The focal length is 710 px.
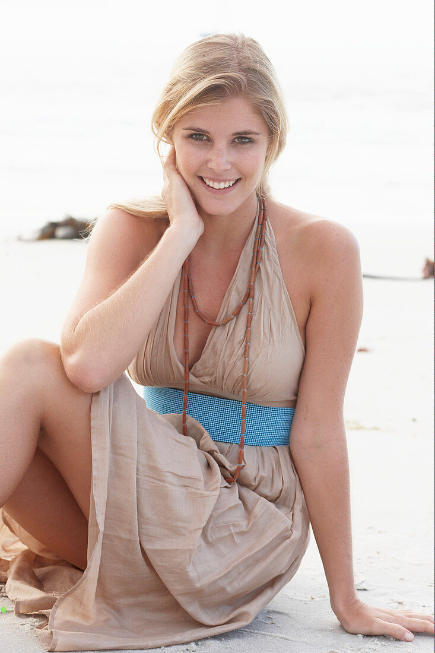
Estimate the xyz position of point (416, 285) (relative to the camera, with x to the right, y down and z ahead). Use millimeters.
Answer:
(2657, -542, 9508)

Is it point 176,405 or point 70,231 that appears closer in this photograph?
point 176,405

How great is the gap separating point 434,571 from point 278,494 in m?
0.85

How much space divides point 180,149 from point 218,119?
166 millimetres

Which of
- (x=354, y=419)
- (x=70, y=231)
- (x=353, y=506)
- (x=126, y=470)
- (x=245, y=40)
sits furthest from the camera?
(x=70, y=231)

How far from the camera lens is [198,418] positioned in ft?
7.10

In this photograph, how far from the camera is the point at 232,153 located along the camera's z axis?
2.05 meters

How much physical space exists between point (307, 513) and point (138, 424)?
63cm

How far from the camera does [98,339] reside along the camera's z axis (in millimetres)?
1842

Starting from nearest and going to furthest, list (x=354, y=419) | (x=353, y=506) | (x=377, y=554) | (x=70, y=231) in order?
(x=377, y=554) → (x=353, y=506) → (x=354, y=419) → (x=70, y=231)

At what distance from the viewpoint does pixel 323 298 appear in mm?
2115

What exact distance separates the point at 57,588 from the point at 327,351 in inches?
40.9

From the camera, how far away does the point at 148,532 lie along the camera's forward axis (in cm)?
182

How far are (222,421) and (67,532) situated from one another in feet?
1.80

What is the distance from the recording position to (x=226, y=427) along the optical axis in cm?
216

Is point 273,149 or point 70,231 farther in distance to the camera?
point 70,231

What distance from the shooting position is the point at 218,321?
219 centimetres

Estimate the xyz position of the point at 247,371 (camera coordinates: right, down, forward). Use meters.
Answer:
(0.09, 0.13, 2.11)

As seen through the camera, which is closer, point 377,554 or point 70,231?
point 377,554

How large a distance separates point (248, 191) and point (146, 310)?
515 millimetres

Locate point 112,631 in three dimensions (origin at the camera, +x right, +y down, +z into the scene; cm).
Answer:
(-26, 77, 179)

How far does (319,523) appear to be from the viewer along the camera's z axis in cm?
209

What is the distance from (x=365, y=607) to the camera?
2.02 metres
